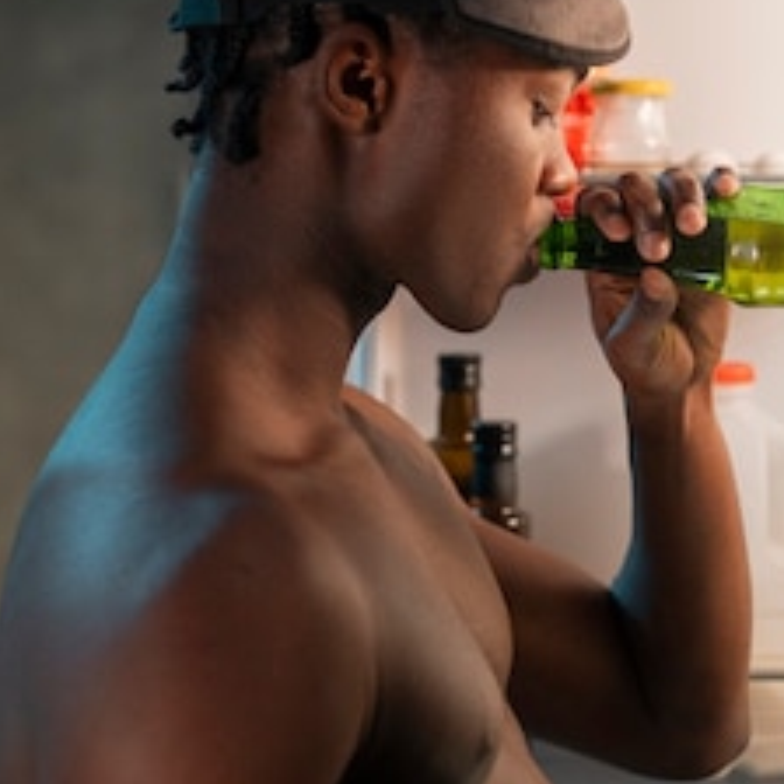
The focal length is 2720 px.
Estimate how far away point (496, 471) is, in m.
1.89
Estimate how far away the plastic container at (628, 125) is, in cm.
186.7
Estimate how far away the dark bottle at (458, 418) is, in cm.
194.1
